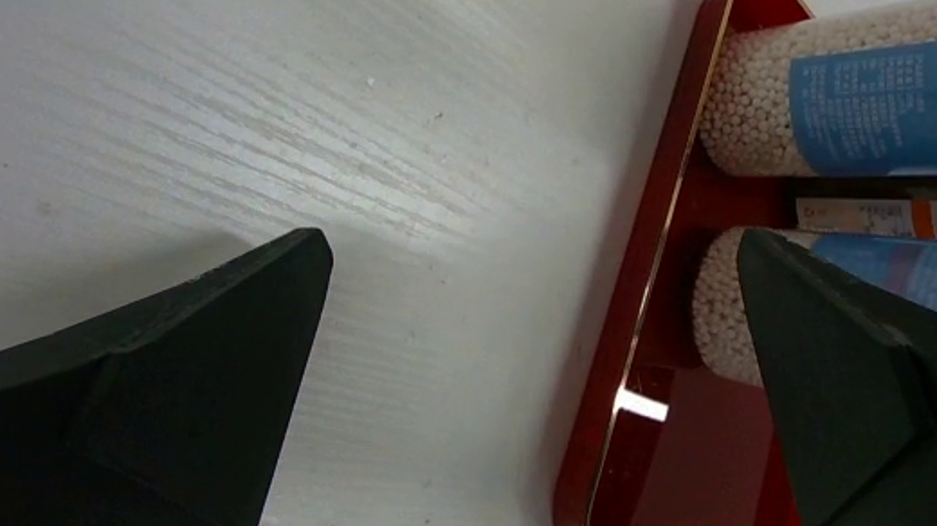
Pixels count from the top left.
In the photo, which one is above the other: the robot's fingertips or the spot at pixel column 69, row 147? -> the spot at pixel column 69, row 147
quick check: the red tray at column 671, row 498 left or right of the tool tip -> right
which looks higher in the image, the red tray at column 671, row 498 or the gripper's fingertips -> the gripper's fingertips
